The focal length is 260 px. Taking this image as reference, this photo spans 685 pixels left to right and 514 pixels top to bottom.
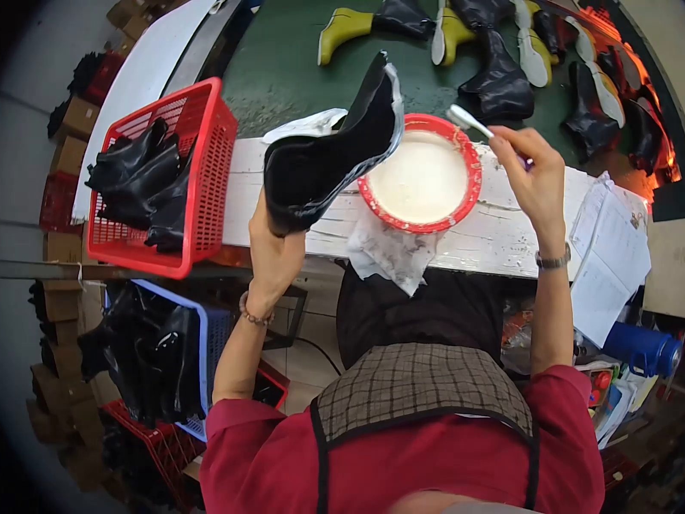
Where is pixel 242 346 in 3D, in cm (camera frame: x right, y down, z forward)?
(-13.3, 11.7, 31.3)

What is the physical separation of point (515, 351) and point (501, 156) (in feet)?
1.897

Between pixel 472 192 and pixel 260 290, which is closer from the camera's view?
pixel 260 290

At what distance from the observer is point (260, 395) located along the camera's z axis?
113.9cm

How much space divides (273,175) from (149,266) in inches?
13.81

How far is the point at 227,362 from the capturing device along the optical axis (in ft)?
1.055

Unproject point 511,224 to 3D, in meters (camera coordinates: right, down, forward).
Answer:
(0.307, -0.059, 0.406)

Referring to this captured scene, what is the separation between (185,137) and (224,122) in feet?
0.642

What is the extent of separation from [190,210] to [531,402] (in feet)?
1.777

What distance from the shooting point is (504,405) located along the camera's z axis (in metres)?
0.181

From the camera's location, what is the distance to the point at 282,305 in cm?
125.5

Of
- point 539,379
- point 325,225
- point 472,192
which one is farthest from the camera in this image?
point 325,225

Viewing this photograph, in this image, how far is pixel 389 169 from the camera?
0.402m

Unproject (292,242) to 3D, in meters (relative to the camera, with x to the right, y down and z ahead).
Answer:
(-0.055, -0.016, 0.285)

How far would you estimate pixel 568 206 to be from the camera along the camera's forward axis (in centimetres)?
38.2

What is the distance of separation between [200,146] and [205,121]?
0.156ft

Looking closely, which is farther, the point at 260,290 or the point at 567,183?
the point at 567,183

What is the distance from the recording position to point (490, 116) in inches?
15.58

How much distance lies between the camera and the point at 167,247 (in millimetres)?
451

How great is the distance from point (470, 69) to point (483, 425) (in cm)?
69.2

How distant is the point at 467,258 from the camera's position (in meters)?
0.427

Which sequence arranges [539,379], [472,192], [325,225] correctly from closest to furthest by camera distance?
[539,379]
[472,192]
[325,225]
